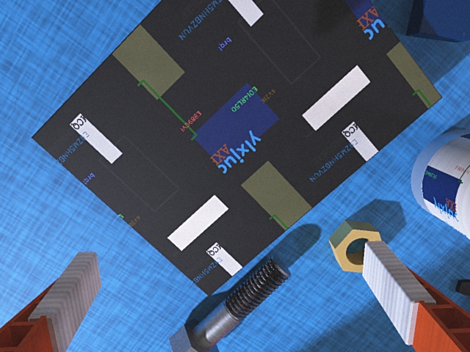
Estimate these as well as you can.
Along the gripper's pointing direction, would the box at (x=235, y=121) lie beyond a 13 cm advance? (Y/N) N.
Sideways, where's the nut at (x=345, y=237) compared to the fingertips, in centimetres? 8.0 cm to the right.
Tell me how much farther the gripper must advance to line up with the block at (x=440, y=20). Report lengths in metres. 0.110 m.
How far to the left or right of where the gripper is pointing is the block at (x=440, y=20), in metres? 0.126 m to the right.
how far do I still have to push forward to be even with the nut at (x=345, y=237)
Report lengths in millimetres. 103 mm.
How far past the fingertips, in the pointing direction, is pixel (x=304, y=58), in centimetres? 9.3 cm.
